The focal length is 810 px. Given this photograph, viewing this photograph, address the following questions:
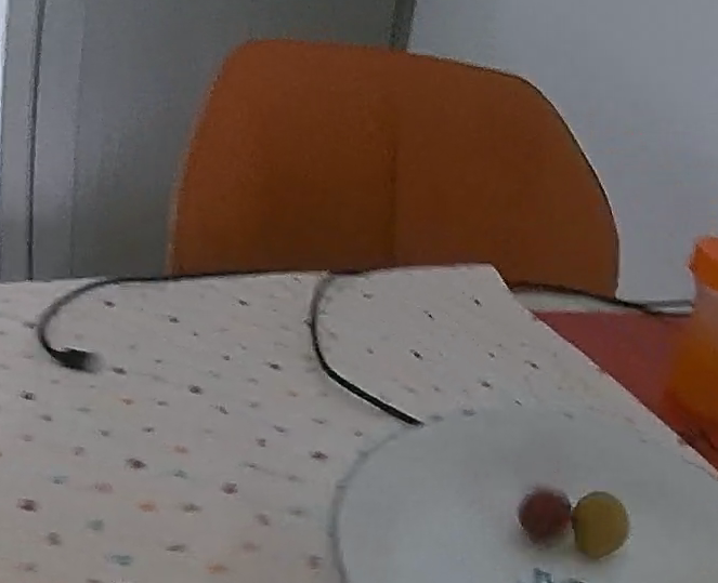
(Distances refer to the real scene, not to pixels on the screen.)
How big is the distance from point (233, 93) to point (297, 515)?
484 mm

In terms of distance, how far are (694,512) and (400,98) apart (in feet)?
1.92

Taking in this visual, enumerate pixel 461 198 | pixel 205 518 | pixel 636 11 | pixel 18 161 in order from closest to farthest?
pixel 205 518 → pixel 461 198 → pixel 636 11 → pixel 18 161

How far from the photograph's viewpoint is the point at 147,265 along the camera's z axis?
177.7 centimetres

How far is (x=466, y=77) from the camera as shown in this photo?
33.63 inches

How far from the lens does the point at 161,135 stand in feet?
5.51

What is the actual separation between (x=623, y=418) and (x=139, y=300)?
31.6cm

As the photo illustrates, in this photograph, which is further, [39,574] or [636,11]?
[636,11]

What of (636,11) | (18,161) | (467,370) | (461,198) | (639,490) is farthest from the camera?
(18,161)

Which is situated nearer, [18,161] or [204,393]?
[204,393]

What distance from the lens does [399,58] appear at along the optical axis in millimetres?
840

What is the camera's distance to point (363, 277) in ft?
1.97

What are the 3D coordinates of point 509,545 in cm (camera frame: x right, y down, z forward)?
(6.5, 10.8, 32.9)

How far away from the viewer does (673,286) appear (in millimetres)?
1140

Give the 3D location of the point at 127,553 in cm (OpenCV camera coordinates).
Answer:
(-9.2, 10.2, 29.8)

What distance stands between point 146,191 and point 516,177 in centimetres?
107.1

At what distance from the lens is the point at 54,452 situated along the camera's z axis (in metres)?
0.35

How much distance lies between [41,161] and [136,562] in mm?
1472

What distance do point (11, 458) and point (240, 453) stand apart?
0.358 feet

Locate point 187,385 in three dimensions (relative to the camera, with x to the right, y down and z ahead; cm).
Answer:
(-9.2, 4.9, 42.4)

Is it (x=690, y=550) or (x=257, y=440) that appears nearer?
(x=690, y=550)

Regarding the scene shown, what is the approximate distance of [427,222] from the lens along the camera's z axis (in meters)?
0.84

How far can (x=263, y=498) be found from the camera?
345 millimetres
